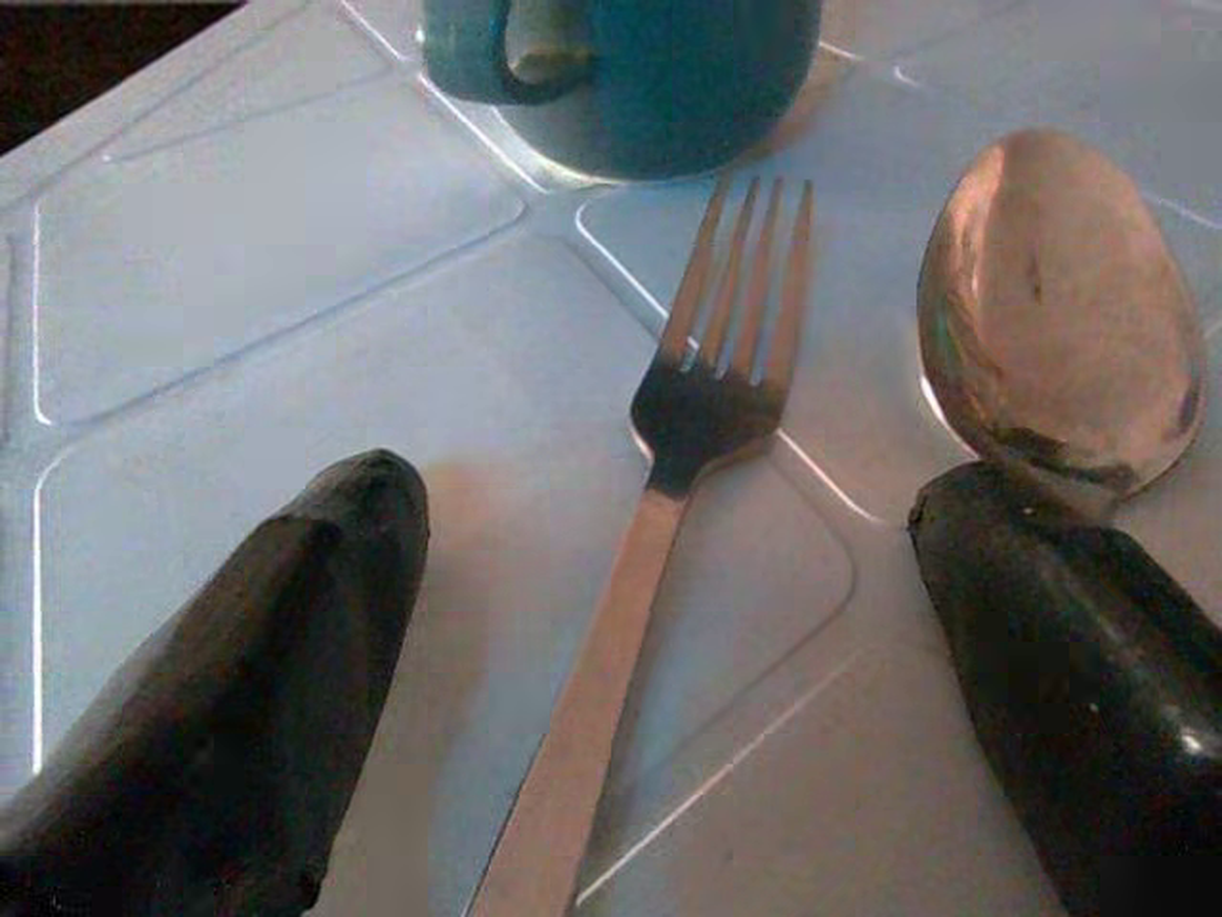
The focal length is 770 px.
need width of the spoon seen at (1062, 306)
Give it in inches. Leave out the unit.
1.6

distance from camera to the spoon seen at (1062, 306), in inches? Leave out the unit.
4.2

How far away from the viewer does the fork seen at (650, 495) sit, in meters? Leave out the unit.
0.108

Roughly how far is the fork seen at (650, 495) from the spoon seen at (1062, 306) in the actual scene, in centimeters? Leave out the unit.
6.4

